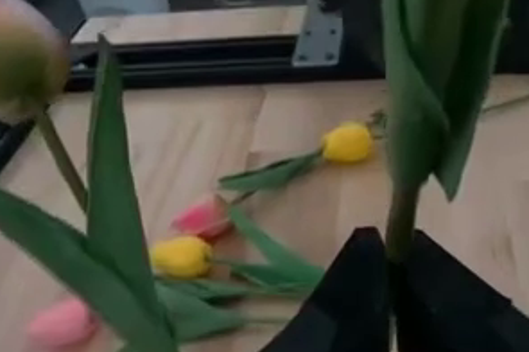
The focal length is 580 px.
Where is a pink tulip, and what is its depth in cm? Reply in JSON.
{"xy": [2, 56], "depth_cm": 16.3}
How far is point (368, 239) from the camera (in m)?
0.10
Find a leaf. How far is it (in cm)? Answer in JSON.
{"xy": [42, 234], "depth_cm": 17.4}
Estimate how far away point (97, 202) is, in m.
0.19
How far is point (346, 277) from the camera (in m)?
0.08
